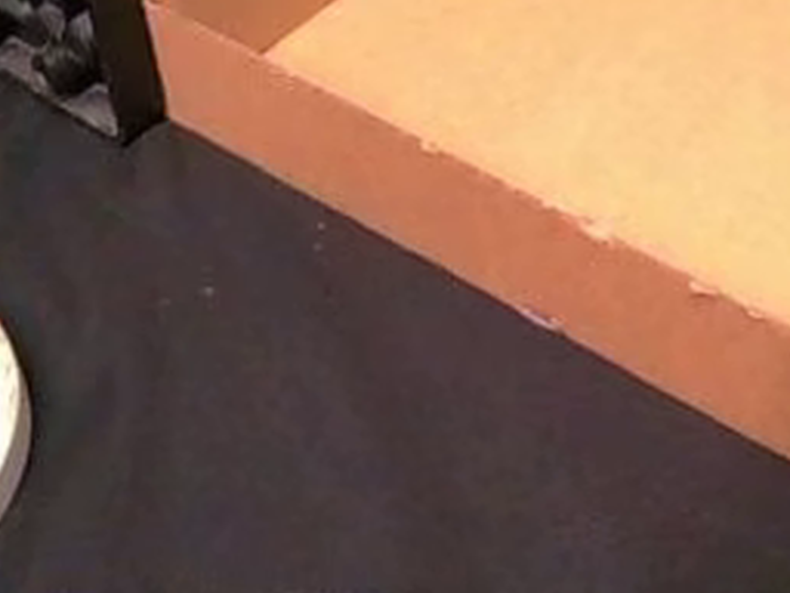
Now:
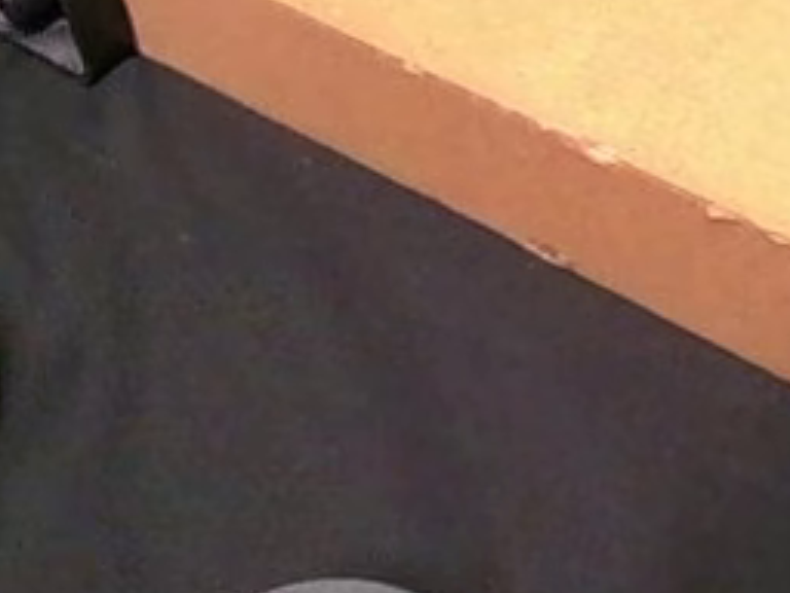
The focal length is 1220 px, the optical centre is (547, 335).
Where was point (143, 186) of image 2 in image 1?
[170, 242]
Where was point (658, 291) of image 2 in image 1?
[643, 357]
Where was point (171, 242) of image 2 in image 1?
[196, 294]
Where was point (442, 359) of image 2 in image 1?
[445, 411]
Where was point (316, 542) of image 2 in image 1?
[327, 572]
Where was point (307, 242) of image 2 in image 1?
[321, 299]
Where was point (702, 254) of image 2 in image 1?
[684, 325]
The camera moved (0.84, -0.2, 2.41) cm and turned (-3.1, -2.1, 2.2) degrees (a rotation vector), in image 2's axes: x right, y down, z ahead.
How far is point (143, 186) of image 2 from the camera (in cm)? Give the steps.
Same point in image 1: (170, 242)
Lens distortion: small
With the camera's turn undone = (170, 242) rotated by (3.1, 2.1, -2.2) degrees = (212, 190)
Disparity in x = 212 - 143 = 69 px
Pixels from centre = 212 - 547 = -335 px
Depth = (focal length × move right - pixels from centre × move ahead) / disparity = (1220 × 0.84 - (-335) × 2.41) / 69 = (1024.8 - (-807.35)) / 69 = 1832.15 / 69 = 26.6 cm
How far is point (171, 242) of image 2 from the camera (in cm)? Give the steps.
Same point in image 1: (196, 294)
Lens distortion: small
With the camera's turn undone = (196, 294) rotated by (3.1, 2.1, -2.2) degrees = (240, 241)
Disparity in x = 240 - 171 = 69 px
Pixels from centre = 240 - 547 = -307 px
Depth = (focal length × move right - pixels from centre × move ahead) / disparity = (1220 × 0.84 - (-307) × 2.41) / 69 = (1024.8 - (-739.87)) / 69 = 1764.67 / 69 = 25.6 cm
